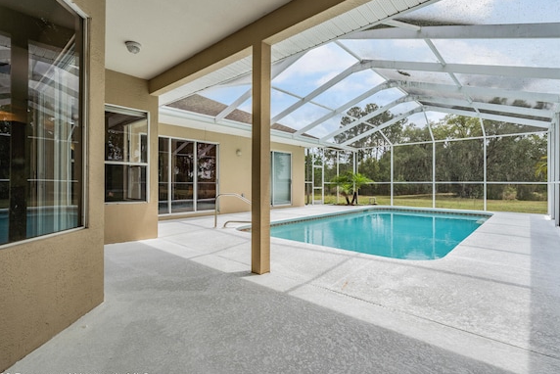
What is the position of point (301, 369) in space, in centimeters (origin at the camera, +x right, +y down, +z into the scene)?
(12, 102, 159)

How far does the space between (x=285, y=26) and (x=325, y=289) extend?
2.68m

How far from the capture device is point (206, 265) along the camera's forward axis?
12.0 feet

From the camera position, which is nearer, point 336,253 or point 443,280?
point 443,280

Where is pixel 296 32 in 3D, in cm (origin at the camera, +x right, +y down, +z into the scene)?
(18, -164, 303)

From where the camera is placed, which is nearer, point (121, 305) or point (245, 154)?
point (121, 305)

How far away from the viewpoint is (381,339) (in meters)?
1.88

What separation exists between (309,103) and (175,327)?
7438 millimetres

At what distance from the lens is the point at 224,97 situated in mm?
7209

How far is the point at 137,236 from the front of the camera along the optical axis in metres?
5.20

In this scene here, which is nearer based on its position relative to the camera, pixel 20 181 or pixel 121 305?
pixel 20 181

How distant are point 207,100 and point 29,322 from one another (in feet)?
20.3

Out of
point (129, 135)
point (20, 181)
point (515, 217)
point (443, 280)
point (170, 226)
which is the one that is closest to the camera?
point (20, 181)

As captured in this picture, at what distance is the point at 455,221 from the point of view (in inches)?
359

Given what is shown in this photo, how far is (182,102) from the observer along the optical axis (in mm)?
6931

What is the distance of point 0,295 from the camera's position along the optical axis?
1.60m

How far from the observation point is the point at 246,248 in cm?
463

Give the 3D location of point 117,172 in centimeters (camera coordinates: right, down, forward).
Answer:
(-274, -24, 492)

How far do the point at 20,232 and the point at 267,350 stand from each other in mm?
1723

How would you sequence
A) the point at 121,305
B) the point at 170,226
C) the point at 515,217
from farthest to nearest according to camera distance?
the point at 515,217 > the point at 170,226 > the point at 121,305

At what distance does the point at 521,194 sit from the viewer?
10929mm

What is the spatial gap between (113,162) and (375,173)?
37.8 feet

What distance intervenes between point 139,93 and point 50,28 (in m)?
3.01
